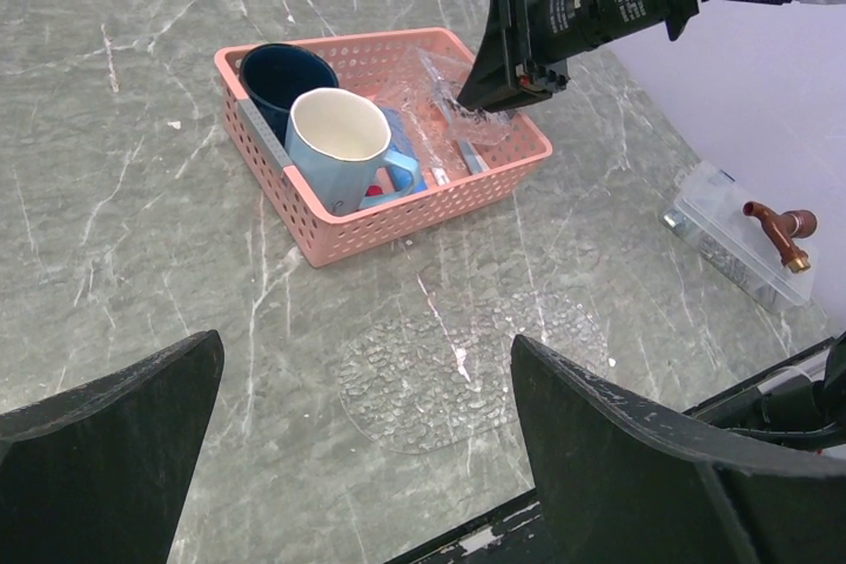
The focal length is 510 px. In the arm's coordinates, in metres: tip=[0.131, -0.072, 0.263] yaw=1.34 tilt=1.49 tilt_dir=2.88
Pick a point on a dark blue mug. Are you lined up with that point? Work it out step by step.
Dark blue mug: pixel (281, 73)
Where the gripper would land if lowered vertically: (251, 506)
Gap right in the image ≈ -0.040 m, after correcting for the viewing angle (in raw pixels, the point is right of the landing spot)
Gap up in the image ≈ 0.369 m
Image right, in the arm's axes = (cos(yaw), sin(yaw)) = (cos(1.34), sin(1.34)) = (0.229, 0.973)
Image up, in the arm's axes = (-sin(yaw), cos(yaw)) = (-0.973, 0.229)
Move = gap right × image right + gap up × image up = -0.040 × (0.229, 0.973) + 0.369 × (-0.973, 0.229) = (-0.368, 0.046) m
New position = tip + move = (0.131, -0.072) + (-0.368, 0.046) = (-0.237, -0.026) m
Distance to move = √((-0.368)² + 0.046²) = 0.371 m
Lined up (within 0.02 m)? 0.371 ≥ 0.02, so no
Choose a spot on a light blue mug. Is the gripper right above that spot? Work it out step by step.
Light blue mug: pixel (341, 141)
Where the gripper would land if lowered vertically: (251, 506)
Gap right in the image ≈ 0.019 m
Gap up in the image ≈ 0.266 m
Image right, in the arm's axes = (cos(yaw), sin(yaw)) = (cos(1.34), sin(1.34)) = (0.229, 0.973)
Image up, in the arm's axes = (-sin(yaw), cos(yaw)) = (-0.973, 0.229)
Move = gap right × image right + gap up × image up = 0.019 × (0.229, 0.973) + 0.266 × (-0.973, 0.229) = (-0.254, 0.079) m
New position = tip + move = (0.131, -0.072) + (-0.254, 0.079) = (-0.123, 0.007) m
Distance to move = √((-0.254)² + 0.079²) = 0.266 m
Lined up (within 0.02 m)? 0.266 ≥ 0.02, so no
